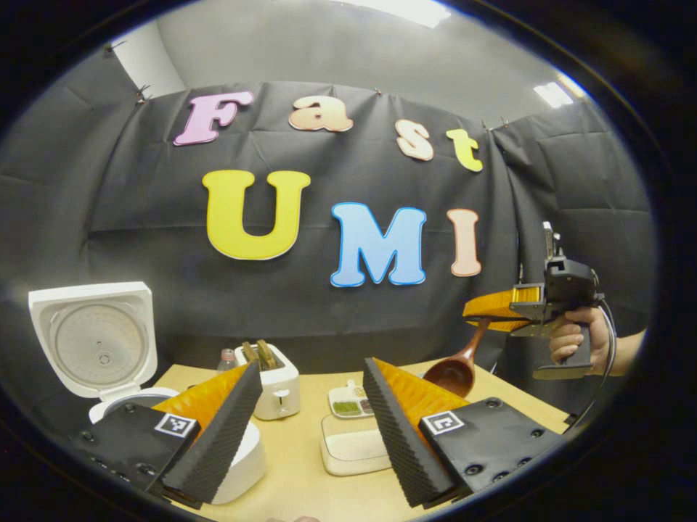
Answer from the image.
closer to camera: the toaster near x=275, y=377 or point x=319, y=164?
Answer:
I'd say the toaster near x=275, y=377.
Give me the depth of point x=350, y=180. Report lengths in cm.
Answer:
Somewhere near 81.6 centimeters.
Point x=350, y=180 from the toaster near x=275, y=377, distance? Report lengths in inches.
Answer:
Around 30.2 inches.
